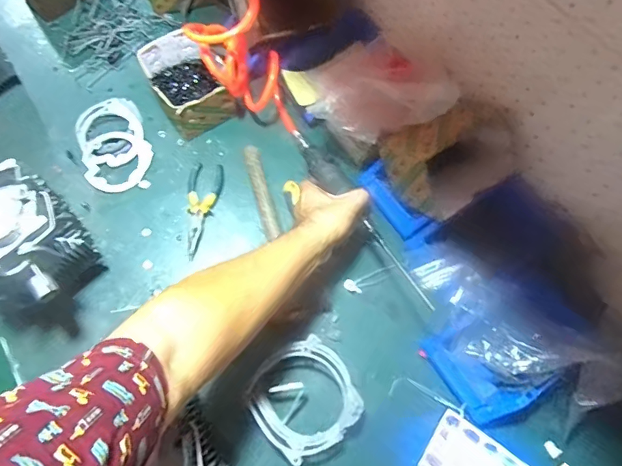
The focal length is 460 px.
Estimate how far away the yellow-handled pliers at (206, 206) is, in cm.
72.7
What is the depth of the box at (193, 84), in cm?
78.7
